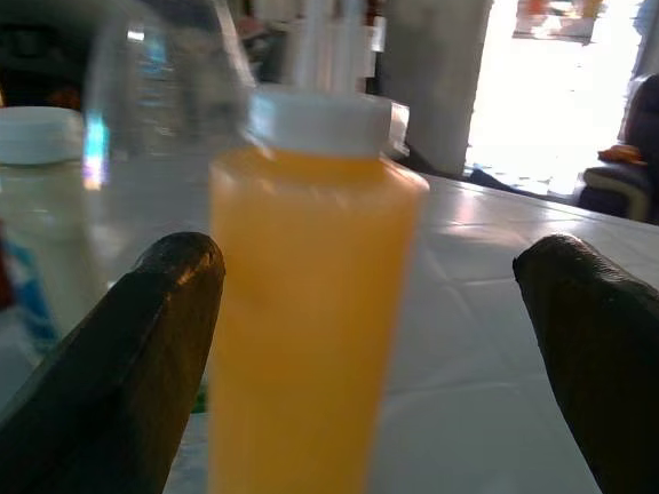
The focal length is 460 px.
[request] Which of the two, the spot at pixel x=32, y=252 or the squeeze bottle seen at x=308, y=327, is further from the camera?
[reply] The spot at pixel x=32, y=252
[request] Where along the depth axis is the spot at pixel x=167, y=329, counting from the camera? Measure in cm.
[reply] 6.8 centimeters
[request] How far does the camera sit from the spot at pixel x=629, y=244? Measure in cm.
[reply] 51.3 centimeters
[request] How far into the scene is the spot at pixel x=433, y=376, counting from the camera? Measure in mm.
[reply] 283 millimeters
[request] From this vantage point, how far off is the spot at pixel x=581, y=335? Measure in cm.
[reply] 7.8 centimeters
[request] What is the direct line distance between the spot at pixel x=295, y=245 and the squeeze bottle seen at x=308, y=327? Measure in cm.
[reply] 2.3 centimeters
